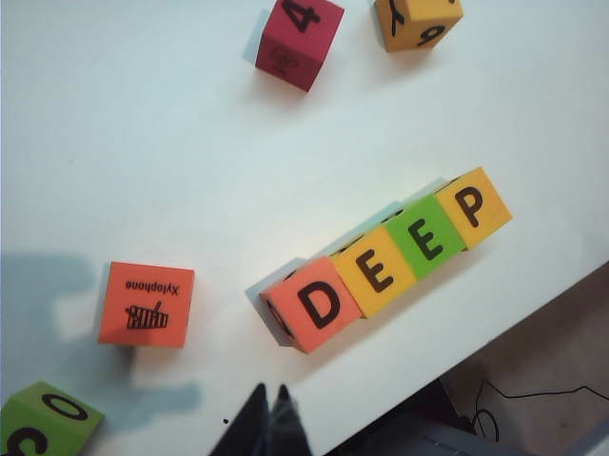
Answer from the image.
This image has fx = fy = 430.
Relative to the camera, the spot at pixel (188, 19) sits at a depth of 361 mm.
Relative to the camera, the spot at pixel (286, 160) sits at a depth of 365 mm.
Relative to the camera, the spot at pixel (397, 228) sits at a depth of 327 mm.
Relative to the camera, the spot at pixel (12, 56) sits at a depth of 323 mm.
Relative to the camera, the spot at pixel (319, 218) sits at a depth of 365 mm.
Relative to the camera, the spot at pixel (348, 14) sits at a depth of 398 mm.
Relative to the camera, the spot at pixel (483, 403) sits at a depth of 1206 mm.
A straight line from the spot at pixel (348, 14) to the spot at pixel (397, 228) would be 212 mm long.
